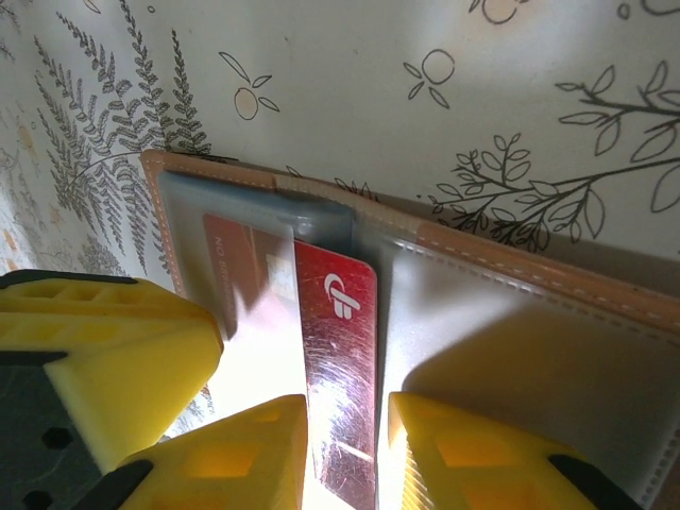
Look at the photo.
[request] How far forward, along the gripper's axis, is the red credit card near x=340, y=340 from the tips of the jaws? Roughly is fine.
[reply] 1 cm
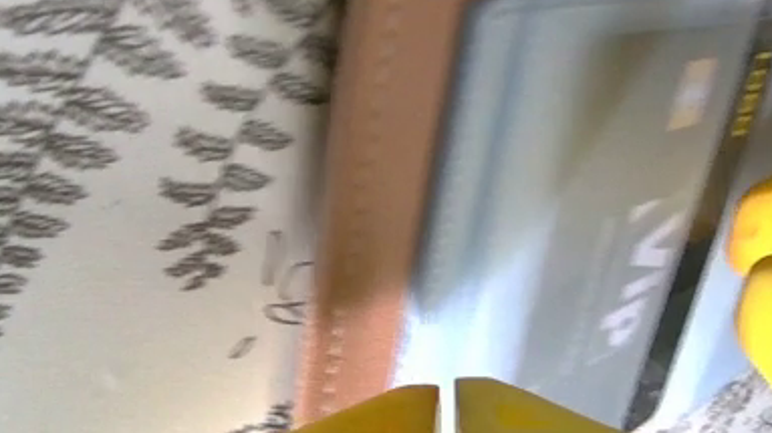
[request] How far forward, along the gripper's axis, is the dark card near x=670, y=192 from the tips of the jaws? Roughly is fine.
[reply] 4 cm
